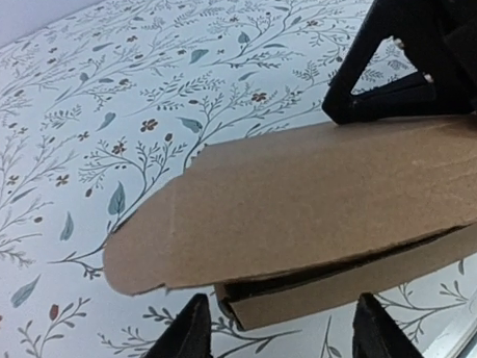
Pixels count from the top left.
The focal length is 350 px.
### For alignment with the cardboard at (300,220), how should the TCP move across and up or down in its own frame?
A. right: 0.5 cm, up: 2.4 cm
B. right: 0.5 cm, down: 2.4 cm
A.

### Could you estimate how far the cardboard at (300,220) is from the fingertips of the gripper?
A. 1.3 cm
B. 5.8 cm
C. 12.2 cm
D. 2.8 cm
D.

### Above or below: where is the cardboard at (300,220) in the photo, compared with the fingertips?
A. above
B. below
A.

